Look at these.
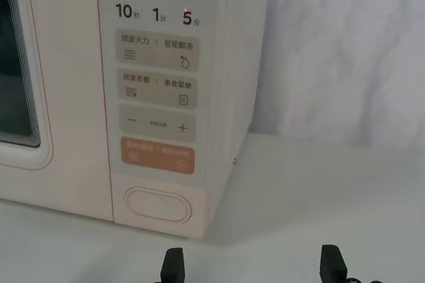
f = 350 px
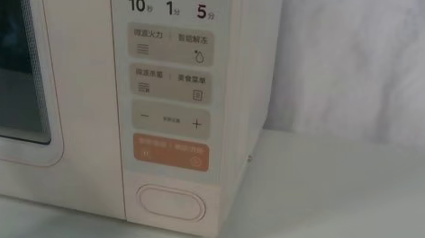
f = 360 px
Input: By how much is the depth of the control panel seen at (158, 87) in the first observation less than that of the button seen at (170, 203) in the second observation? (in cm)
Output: 4.5
